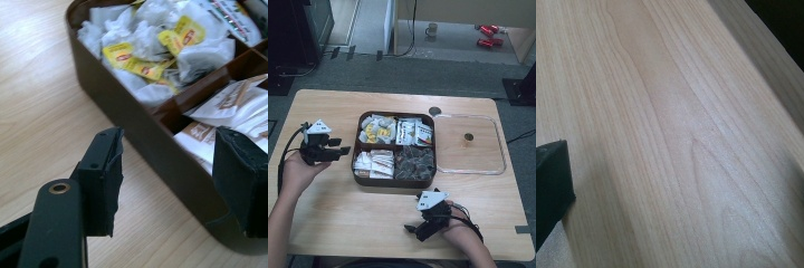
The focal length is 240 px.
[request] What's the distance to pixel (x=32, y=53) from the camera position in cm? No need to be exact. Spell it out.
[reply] Twenty-six centimetres
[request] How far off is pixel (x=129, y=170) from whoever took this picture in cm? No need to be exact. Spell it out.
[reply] Twenty centimetres
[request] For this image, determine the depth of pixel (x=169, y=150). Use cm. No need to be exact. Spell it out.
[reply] Fifteen centimetres
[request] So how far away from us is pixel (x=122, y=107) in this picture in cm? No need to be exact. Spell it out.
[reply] Eighteen centimetres
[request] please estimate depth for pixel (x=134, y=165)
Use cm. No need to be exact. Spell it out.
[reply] Twenty centimetres
